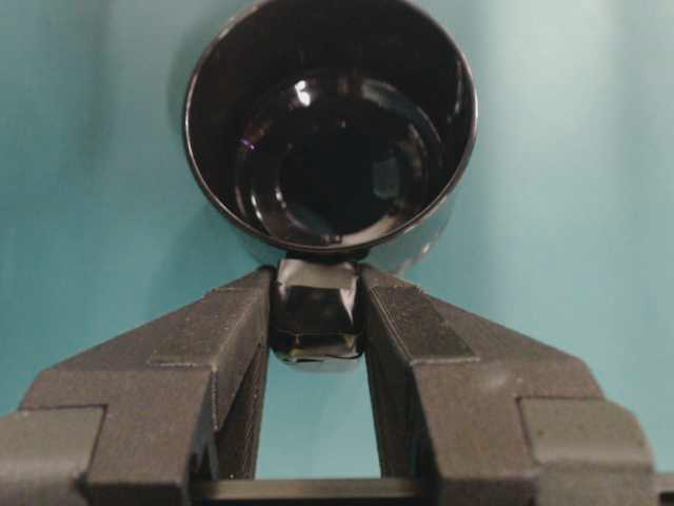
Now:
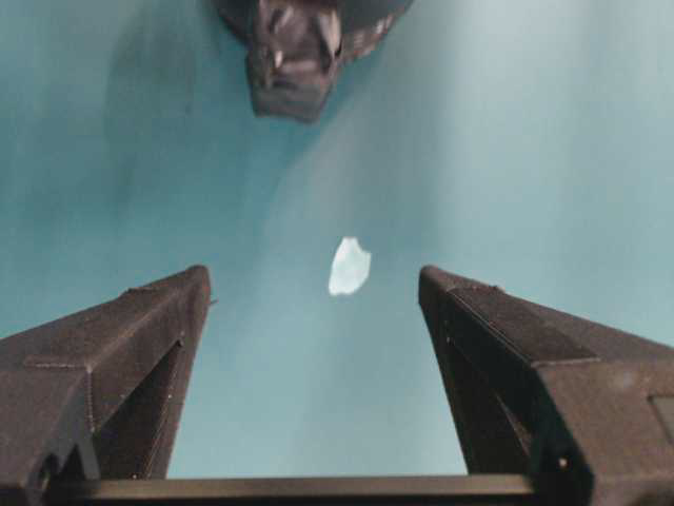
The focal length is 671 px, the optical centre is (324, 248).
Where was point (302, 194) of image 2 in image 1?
[357, 410]
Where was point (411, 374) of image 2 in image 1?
out of view
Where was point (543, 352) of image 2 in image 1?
on the gripper
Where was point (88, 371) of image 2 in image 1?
on the gripper
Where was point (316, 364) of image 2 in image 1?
out of view
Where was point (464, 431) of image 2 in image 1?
on the gripper
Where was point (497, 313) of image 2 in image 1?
on the gripper
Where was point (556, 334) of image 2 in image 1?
on the gripper
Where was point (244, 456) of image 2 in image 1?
out of view
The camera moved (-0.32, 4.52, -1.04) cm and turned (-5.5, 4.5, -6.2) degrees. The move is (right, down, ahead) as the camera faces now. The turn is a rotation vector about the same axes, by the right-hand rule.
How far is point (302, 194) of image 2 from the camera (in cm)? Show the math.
In image 1: (357, 410)
Lens distortion: small
Corrected for the turn = (357, 410) rotated by (5.5, -4.5, 6.2) degrees = (290, 343)
Disparity in y = 343 - 194 = 149 px
Pixels from centre = 343 - 248 = 95 px
Depth = (focal length * move down - pixels from centre * move ahead) / disparity = (671 * 4.52 - 95 * (-1.04)) / 149 = (3032.92 - (-98.8)) / 149 = 3131.72 / 149 = 21.0 cm
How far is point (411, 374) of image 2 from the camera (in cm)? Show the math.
In image 1: out of view, so can't triangulate
Estimated depth ~ 20.4 cm
